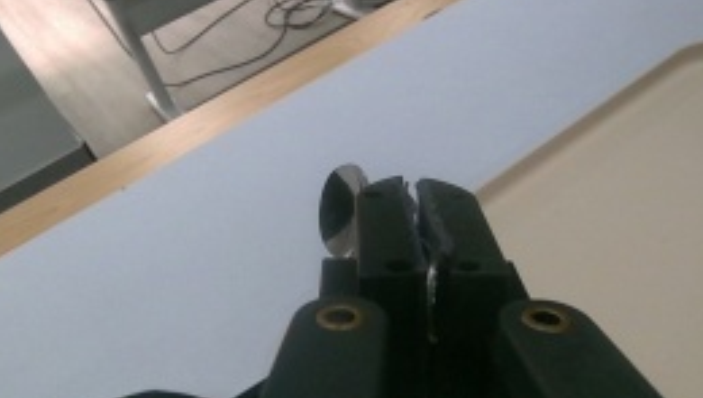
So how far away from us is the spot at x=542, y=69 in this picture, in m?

Depth: 0.454 metres.

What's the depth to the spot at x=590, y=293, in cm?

It's roughly 28.9 centimetres from the lens.

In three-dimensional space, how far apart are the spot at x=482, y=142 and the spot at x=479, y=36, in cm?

Around 15.1 centimetres.

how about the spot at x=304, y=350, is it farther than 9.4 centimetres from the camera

no

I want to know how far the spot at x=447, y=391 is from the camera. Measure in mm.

Roughly 88 millimetres from the viewpoint.

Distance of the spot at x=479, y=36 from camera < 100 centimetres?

yes

